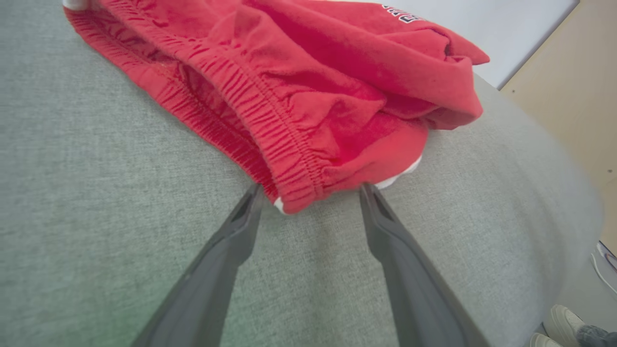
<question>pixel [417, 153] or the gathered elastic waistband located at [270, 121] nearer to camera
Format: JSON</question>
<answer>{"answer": "gathered elastic waistband located at [270, 121]"}</answer>
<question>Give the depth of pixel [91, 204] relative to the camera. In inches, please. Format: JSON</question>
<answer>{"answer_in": 4}</answer>
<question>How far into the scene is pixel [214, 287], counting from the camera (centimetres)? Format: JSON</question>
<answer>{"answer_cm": 7}</answer>
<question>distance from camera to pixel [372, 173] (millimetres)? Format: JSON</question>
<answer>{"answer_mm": 127}</answer>
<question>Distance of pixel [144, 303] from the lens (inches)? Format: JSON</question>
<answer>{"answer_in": 3}</answer>
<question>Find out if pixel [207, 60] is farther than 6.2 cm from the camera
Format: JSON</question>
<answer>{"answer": true}</answer>
